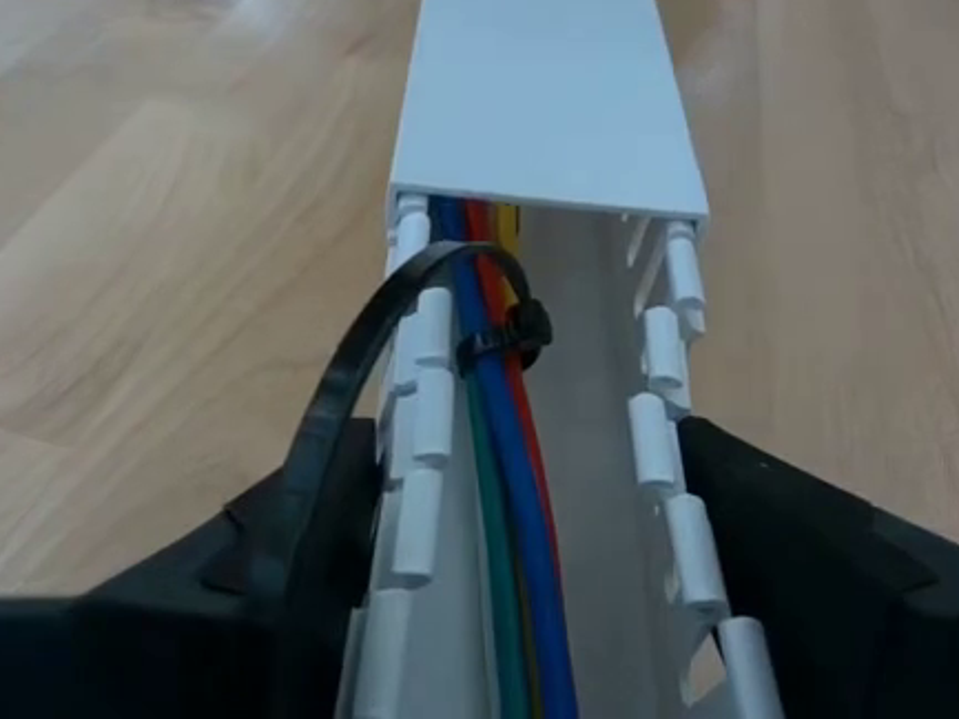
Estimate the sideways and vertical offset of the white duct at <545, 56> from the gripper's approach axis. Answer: right by 0.5 centimeters; up by 5.7 centimeters
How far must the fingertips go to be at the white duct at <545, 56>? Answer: approximately 7.7 centimeters
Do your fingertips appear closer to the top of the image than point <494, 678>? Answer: yes
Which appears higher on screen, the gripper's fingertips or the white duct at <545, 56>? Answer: the white duct at <545, 56>
